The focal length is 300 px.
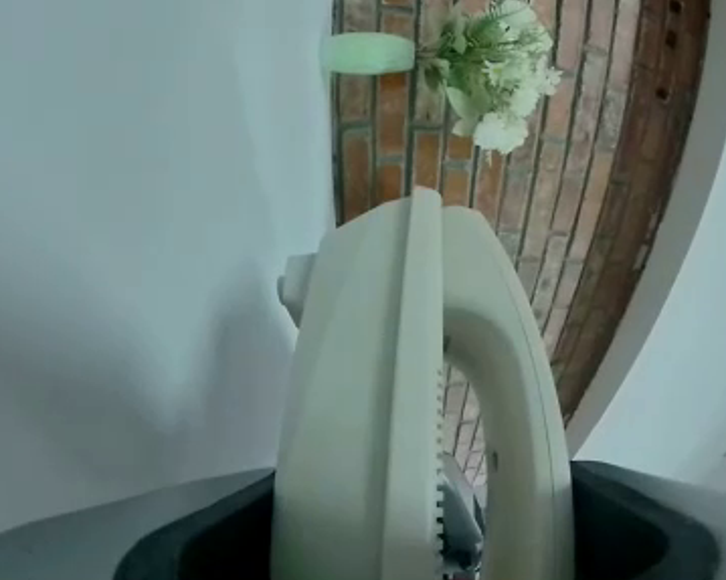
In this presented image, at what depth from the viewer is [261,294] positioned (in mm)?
252

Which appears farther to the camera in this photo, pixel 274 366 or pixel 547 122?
pixel 547 122

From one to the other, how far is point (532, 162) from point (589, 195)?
14.9 cm

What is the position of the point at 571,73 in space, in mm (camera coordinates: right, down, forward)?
(342, -399, 403)

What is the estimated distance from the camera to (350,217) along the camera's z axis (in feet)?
1.867

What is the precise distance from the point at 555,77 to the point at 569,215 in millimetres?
341

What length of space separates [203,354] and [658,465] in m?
1.665

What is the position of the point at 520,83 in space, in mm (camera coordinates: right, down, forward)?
(170, -247, 291)

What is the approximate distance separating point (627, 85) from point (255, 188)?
2.178 ft

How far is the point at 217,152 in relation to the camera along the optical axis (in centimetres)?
17.8

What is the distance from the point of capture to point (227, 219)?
0.645 feet

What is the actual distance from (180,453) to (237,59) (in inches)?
9.35

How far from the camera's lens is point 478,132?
33.5 centimetres

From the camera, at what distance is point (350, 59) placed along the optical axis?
0.367m

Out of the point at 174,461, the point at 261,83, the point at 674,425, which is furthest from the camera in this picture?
the point at 674,425

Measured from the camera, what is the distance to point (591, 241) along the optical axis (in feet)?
1.788

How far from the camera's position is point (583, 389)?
0.759 meters

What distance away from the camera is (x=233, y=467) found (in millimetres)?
181

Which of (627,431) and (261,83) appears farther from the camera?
(627,431)

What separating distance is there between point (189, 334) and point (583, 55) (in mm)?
680

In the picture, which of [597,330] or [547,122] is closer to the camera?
[547,122]

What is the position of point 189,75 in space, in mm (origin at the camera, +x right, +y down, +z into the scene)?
(-94, -110, 139)

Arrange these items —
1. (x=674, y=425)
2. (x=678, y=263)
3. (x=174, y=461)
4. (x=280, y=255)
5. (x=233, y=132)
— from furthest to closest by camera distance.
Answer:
(x=674, y=425) > (x=678, y=263) > (x=280, y=255) > (x=233, y=132) > (x=174, y=461)
